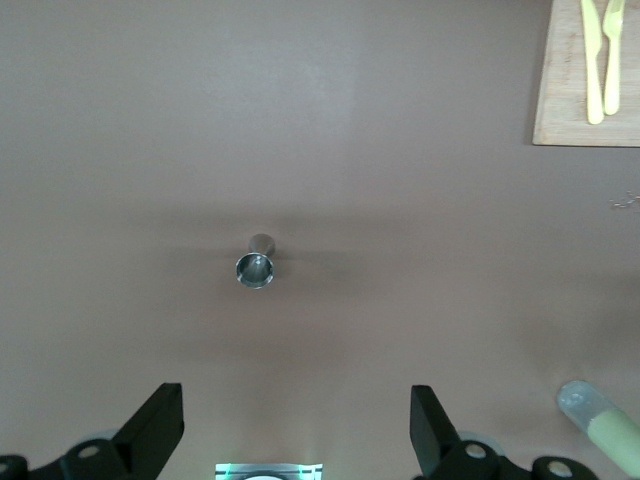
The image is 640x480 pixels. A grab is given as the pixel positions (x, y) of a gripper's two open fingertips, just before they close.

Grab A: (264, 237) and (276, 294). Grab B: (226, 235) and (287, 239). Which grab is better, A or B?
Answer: A

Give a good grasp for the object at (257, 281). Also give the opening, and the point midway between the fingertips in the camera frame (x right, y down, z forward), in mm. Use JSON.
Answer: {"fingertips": [[230, 277], [282, 268]], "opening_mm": 73, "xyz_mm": [-92, 39, 532]}

